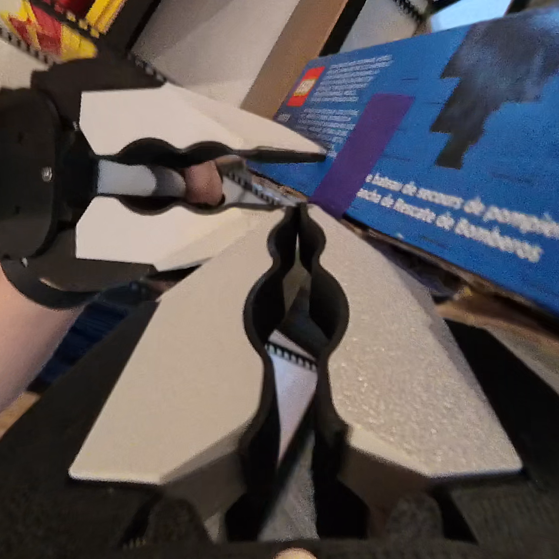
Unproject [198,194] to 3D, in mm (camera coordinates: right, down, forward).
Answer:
(-42, -46, 250)

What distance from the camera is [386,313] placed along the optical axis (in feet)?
0.301

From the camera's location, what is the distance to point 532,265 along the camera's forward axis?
7.1 cm

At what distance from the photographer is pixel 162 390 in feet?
0.259

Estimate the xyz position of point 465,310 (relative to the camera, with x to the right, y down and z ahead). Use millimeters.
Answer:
(35, 6, 88)

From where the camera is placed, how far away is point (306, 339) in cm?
192.6

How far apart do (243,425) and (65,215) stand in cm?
15.6

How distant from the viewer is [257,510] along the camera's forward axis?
165.4 centimetres

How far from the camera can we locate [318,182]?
0.491 feet

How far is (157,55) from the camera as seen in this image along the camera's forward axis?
1843 mm

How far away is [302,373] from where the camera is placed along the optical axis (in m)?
1.754

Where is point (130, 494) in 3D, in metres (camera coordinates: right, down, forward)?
(-0.019, 0.028, 0.065)

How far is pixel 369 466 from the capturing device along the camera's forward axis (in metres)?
0.070
